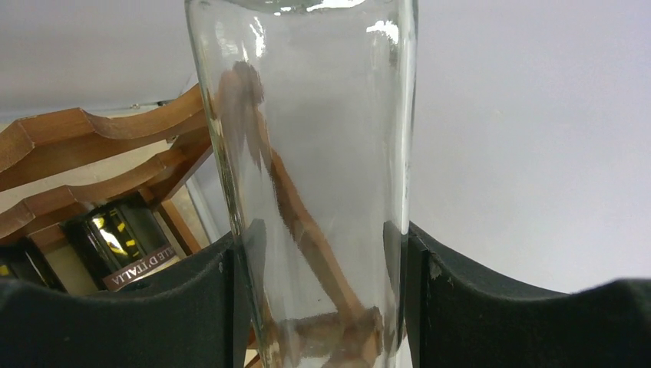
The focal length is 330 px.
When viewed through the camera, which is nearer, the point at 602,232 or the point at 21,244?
the point at 602,232

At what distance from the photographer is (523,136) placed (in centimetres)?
22.3

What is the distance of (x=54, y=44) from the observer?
306mm

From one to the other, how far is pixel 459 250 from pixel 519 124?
0.109 m

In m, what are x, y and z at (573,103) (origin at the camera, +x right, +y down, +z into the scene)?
(0.147, -0.053, 0.200)

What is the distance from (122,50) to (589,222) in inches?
17.59

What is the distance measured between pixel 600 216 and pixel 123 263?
15.00 inches

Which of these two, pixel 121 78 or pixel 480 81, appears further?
pixel 121 78

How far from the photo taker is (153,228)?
0.335 metres

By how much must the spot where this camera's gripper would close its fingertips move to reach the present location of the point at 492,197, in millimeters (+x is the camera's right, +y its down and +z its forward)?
(121, -9, 97)

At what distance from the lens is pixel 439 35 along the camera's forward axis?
240 mm

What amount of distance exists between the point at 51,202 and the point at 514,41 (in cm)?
33.2

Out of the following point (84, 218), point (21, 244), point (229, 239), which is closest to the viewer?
point (229, 239)

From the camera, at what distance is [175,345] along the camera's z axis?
6.2 cm

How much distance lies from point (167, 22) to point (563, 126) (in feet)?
1.194

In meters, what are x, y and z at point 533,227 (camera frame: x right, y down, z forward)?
(0.142, 0.027, 0.233)

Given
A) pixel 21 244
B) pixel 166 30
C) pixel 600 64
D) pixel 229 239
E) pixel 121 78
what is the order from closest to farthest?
pixel 229 239 < pixel 600 64 < pixel 21 244 < pixel 166 30 < pixel 121 78

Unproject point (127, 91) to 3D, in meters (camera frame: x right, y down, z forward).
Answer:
(-0.261, -0.126, 0.422)

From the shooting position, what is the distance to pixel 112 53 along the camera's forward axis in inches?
13.71

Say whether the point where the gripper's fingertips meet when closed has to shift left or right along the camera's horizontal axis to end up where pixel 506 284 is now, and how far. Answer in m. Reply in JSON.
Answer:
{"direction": "right", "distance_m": 0.041}

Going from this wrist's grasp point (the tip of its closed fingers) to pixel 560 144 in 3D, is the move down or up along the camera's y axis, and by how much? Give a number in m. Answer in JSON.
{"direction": "up", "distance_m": 0.044}

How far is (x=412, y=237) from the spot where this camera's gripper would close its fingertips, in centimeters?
4.5

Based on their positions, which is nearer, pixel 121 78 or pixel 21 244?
pixel 21 244

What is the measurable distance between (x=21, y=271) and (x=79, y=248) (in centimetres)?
5.0

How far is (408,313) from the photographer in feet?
0.368

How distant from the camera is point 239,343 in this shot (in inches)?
4.00

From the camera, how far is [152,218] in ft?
1.118
